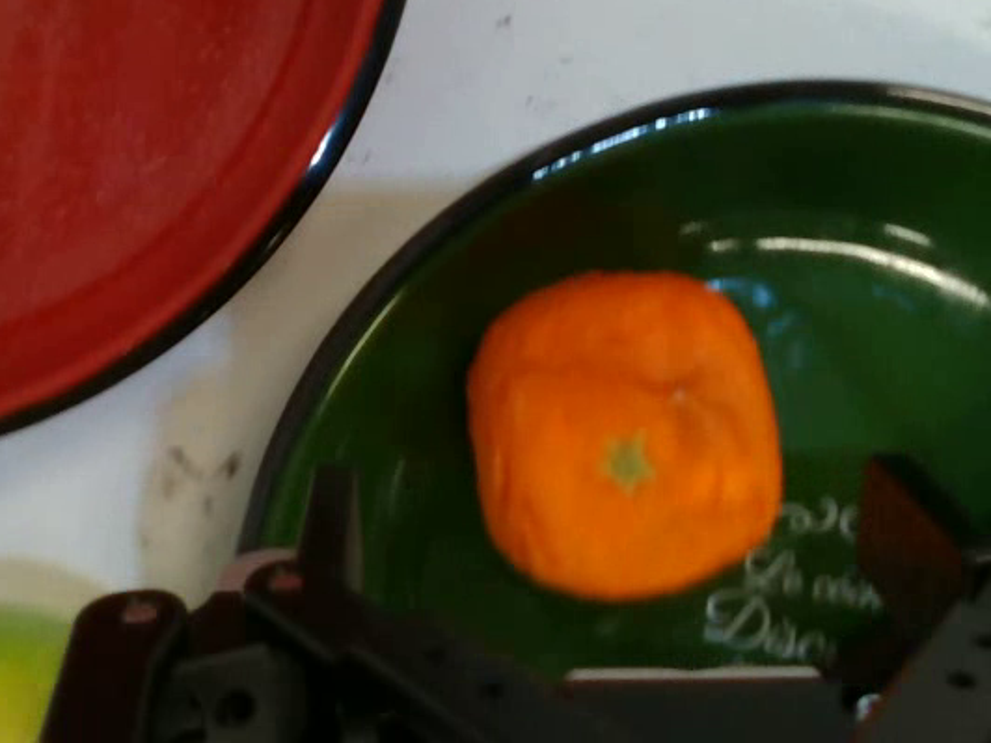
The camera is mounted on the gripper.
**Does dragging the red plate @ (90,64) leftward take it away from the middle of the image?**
yes

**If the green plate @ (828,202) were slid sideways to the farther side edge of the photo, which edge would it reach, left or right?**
left

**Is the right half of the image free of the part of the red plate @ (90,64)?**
yes

